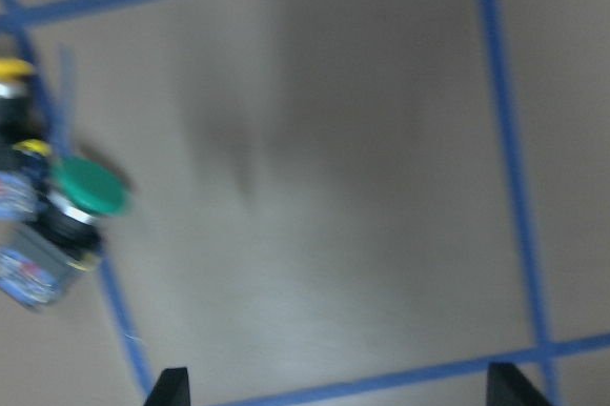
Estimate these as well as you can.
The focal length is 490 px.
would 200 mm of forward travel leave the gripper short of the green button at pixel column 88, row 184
Nope.
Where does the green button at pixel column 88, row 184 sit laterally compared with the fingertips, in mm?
128 mm to the left.
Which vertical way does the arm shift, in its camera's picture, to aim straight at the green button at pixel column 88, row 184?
Up.
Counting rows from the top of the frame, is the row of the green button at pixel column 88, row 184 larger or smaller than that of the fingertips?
Smaller.
